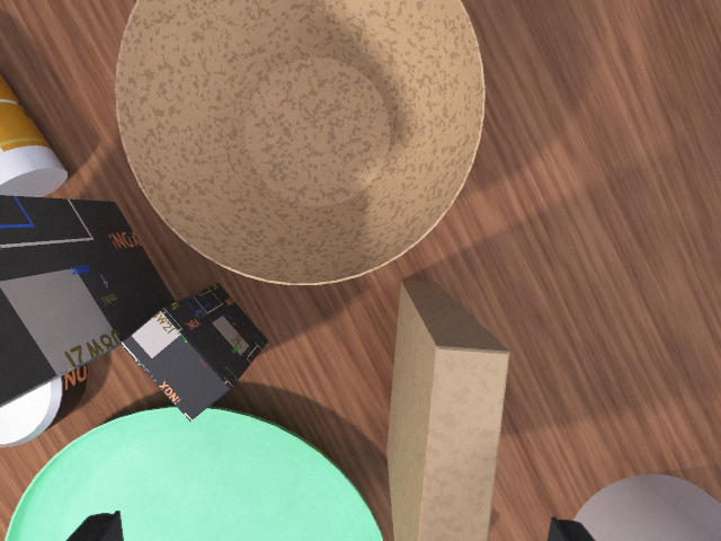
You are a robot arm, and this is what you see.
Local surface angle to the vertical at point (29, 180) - 0 deg
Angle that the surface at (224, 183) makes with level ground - 58 deg
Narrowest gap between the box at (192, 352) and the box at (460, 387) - 8.6 cm
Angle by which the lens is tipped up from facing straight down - 7 deg
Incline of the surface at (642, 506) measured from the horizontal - 87 deg
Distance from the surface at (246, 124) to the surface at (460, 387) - 21.8 cm
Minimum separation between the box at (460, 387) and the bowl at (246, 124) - 2.3 cm
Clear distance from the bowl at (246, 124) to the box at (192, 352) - 3.2 cm
